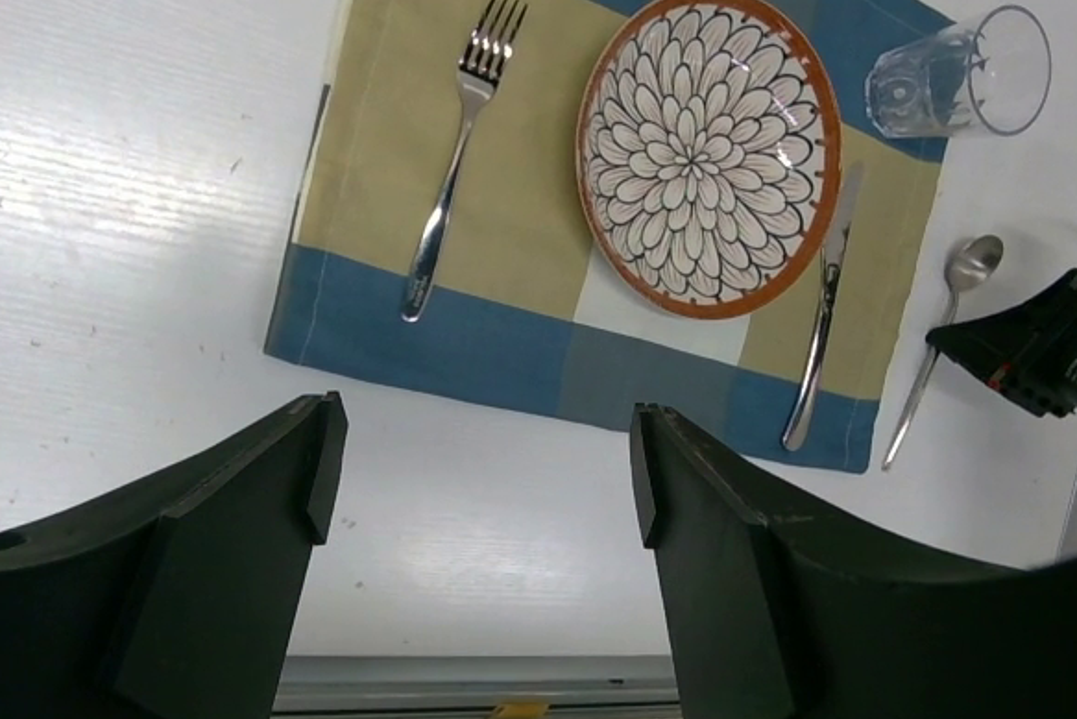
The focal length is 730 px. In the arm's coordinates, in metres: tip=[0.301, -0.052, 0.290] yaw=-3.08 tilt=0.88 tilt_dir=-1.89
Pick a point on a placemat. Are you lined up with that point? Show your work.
Placemat: at (531, 328)
Going straight down, the gripper lands at: (301, 327)
Error right in the picture ~ 0.139 m
Error up in the picture ~ -0.005 m
Picture right, in the arm's axes = (cos(yaw), sin(yaw)) = (cos(-3.08), sin(-3.08)) = (-0.998, -0.062)
Picture up, in the arm's axes = (-sin(yaw), cos(yaw)) = (0.062, -0.998)
Move = error right * picture right + error up * picture up = 0.139 * (-0.998, -0.062) + (-0.005) * (0.062, -0.998) = (-0.139, -0.004) m
Target = tip + move = (0.301, -0.052) + (-0.139, -0.004) = (0.162, -0.056) m
Length of the move = sqrt((-0.139)**2 + (-0.004)**2) = 0.139 m
Lined up (within 0.02 m)? 0.139 >= 0.02, so no
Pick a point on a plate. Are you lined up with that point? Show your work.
Plate: at (710, 117)
Going straight down, the gripper lands at: (301, 327)
Error right in the picture ~ 0.266 m
Error up in the picture ~ 0.134 m
Picture right, in the arm's axes = (cos(yaw), sin(yaw)) = (cos(-3.08), sin(-3.08)) = (-0.998, -0.062)
Picture up, in the arm's axes = (-sin(yaw), cos(yaw)) = (0.062, -0.998)
Move = error right * picture right + error up * picture up = 0.266 * (-0.998, -0.062) + 0.134 * (0.062, -0.998) = (-0.257, -0.150) m
Target = tip + move = (0.301, -0.052) + (-0.257, -0.150) = (0.044, -0.202) m
Length of the move = sqrt((-0.257)**2 + (-0.150)**2) = 0.298 m
Lined up (within 0.02 m)? 0.298 >= 0.02, so no
